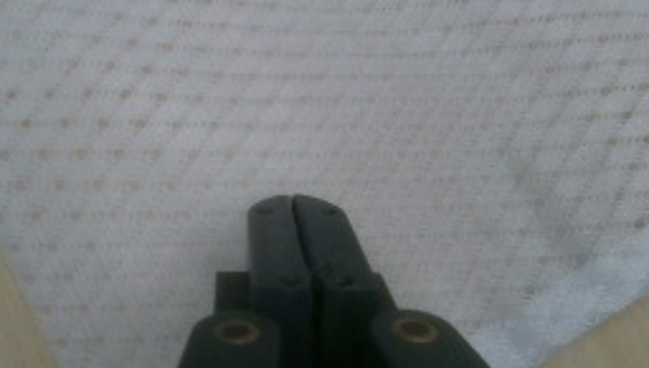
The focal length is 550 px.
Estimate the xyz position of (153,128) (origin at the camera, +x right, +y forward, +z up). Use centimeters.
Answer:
(-3.8, 11.7, 1.2)

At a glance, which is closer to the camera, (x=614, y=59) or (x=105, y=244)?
(x=105, y=244)

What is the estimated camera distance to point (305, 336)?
0.246 ft

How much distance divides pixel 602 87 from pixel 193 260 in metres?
0.105

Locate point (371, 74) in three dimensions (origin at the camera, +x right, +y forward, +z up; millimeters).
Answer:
(10, 132, 25)

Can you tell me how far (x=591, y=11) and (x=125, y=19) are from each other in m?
0.114

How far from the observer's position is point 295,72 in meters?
0.128

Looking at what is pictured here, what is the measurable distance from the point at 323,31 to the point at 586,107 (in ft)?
0.212

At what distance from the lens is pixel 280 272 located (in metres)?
0.077

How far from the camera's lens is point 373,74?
0.132 meters

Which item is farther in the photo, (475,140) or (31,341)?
(475,140)

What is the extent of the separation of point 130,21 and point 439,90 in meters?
0.073

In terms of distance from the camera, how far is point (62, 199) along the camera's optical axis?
0.108 m

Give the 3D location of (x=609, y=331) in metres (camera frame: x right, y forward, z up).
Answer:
(0.059, 0.125, -0.031)

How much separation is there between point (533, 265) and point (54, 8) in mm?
121

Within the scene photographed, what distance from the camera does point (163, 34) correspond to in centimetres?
12.4

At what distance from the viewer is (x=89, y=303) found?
103mm

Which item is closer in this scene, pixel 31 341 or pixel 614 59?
pixel 31 341

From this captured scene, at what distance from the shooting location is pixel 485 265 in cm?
12.3

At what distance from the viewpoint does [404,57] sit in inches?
5.32
